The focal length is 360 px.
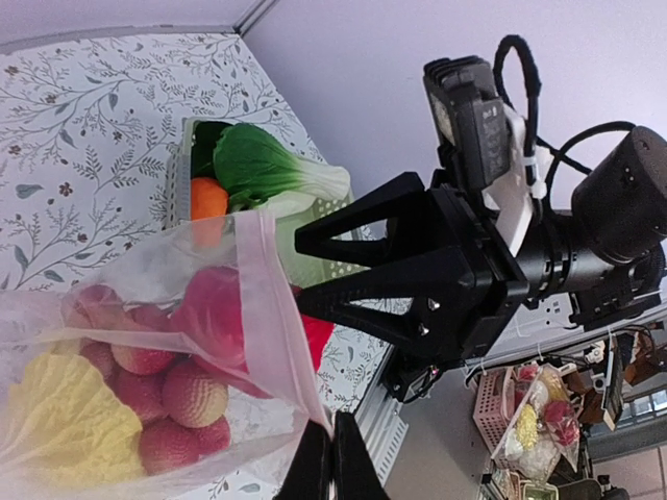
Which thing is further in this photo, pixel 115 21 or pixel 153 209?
pixel 115 21

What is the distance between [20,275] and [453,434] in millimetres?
828

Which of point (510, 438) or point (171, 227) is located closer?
point (171, 227)

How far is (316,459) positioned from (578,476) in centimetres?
205.2

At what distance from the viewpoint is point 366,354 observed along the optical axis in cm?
58.3

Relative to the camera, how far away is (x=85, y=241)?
318 mm

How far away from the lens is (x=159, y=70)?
473 mm

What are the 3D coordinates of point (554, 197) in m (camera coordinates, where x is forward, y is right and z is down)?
(0.597, 0.440, -0.094)

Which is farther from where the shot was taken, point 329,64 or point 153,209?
point 329,64

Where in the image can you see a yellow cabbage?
(63, 417)

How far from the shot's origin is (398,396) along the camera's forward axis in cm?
58.7

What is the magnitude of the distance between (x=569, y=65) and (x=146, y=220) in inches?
28.10

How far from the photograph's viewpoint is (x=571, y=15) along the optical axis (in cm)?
43.3

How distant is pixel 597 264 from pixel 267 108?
606 mm

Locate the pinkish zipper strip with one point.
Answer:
(266, 313)

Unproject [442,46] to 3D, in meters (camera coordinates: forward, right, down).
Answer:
(0.569, 0.209, -0.371)

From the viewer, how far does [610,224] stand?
148mm

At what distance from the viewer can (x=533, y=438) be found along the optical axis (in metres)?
0.682

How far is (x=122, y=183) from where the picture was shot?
37.4 centimetres
